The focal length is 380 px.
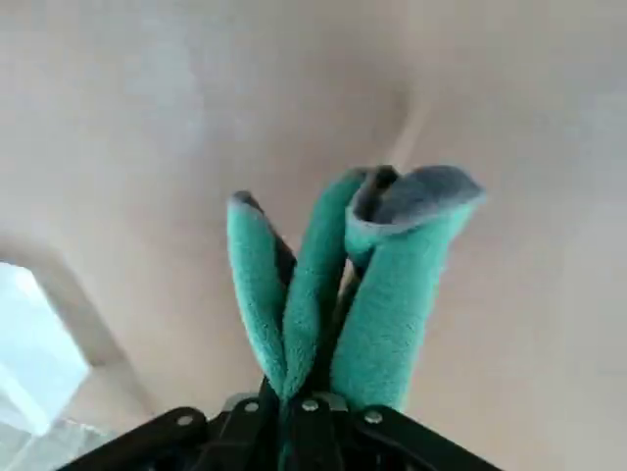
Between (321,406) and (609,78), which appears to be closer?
(321,406)

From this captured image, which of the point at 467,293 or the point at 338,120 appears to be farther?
the point at 467,293

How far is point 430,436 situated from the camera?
0.093 m

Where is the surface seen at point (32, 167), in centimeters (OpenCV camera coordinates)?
(-25.9, -6.4, 34.5)

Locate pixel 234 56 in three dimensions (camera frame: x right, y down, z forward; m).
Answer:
(-0.048, -0.108, 0.225)

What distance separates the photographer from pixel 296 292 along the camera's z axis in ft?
0.447

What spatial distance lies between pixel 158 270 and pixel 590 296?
376mm

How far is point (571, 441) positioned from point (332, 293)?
0.380 meters

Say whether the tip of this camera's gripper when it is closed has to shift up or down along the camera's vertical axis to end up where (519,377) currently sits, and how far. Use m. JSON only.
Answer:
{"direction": "down", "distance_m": 0.069}

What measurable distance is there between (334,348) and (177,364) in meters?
0.459

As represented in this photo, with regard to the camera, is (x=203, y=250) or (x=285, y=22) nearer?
(x=285, y=22)

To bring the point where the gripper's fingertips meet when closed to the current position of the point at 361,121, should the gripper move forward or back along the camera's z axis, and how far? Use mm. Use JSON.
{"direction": "forward", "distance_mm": 72}

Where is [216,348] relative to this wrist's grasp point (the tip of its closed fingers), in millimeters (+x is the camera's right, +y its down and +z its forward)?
(-112, 81, 305)

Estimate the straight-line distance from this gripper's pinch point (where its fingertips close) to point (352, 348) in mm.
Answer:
44

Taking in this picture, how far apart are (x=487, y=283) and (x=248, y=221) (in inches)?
8.05

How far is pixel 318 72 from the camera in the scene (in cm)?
21.7

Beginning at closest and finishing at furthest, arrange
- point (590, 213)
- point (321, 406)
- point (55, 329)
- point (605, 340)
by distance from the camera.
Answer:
point (321, 406)
point (590, 213)
point (605, 340)
point (55, 329)

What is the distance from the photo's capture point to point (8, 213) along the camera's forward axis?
40.6 cm

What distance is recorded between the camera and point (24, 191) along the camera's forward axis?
373mm

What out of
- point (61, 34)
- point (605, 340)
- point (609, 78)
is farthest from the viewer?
point (605, 340)

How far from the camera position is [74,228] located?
38.8 centimetres

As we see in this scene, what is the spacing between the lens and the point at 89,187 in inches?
13.42

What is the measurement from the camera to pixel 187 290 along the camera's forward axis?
399mm

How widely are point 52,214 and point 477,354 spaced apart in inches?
17.02

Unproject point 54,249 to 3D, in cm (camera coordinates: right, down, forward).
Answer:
(-29.6, 1.4, 42.7)

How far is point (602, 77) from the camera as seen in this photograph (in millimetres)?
179

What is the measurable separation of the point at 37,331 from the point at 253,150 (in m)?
0.438
